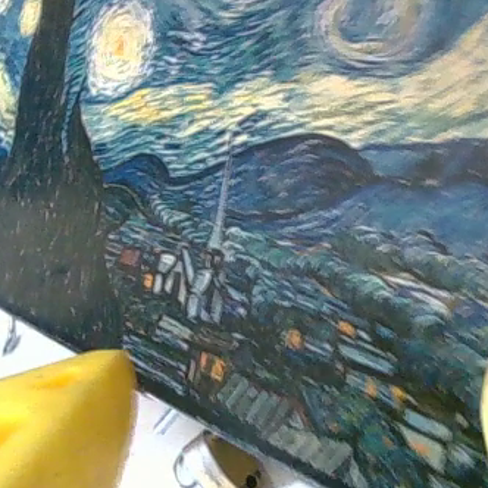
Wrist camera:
Give the horizontal offset in the image from the fingertips to the brass padlock seen at (232, 466).
1.1 inches to the left

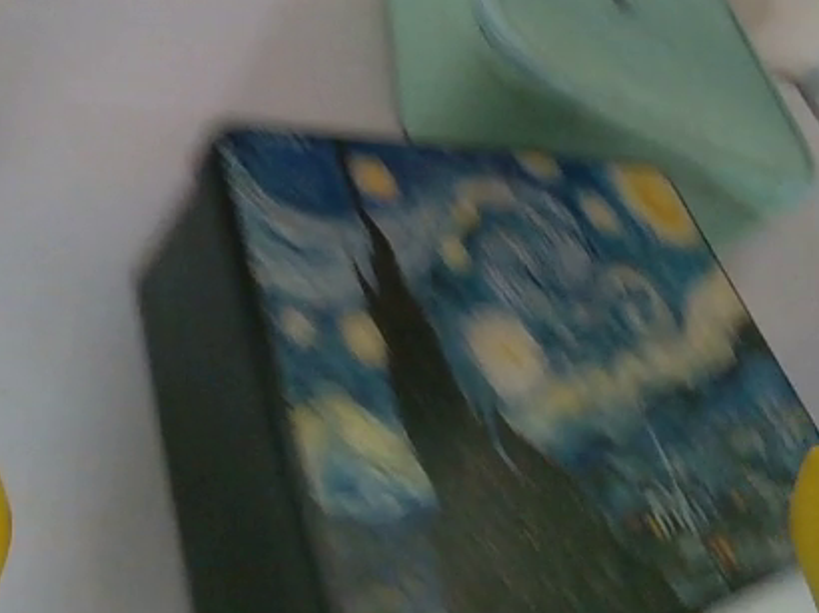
Give the horizontal offset in the image from the fingertips to the starry-night painted box seen at (488, 430).
1.1 inches to the right

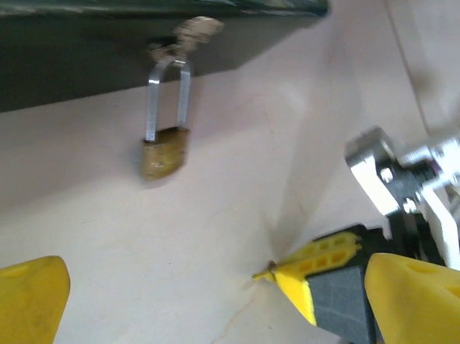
Give the horizontal offset in the image from the fingertips to the starry-night painted box seen at (50, 36).
2.0 inches to the left

